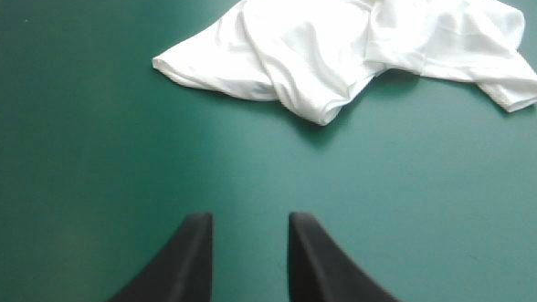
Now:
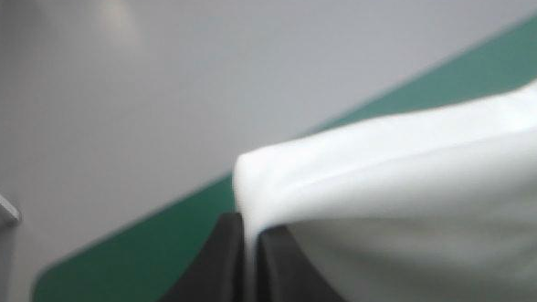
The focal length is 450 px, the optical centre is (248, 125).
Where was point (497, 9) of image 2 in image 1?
out of view
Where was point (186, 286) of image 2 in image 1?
on the gripper
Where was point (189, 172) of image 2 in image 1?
out of view
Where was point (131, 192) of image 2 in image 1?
out of view
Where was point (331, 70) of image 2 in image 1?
out of view
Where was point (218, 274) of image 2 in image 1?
on the gripper
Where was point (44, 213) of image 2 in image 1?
out of view
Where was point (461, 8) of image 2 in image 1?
out of view
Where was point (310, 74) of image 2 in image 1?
out of view
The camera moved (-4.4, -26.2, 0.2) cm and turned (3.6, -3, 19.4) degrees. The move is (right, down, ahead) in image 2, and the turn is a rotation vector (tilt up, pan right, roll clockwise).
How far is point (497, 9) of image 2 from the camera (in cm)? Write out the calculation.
Match in image 1: out of view, so can't triangulate
Estimated depth ~ 76.6 cm
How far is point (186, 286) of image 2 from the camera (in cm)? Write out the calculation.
Match in image 1: it moves with the camera, so can't triangulate
Estimated depth ~ 8.1 cm
